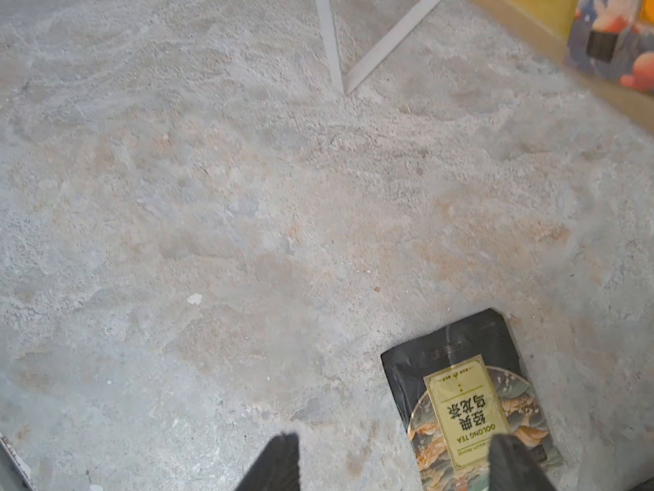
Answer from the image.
To reach the oolong tea bag at (461, 389), the hand has to go right.
The camera depth at the oolong tea bag at (461, 389) is 10 in.
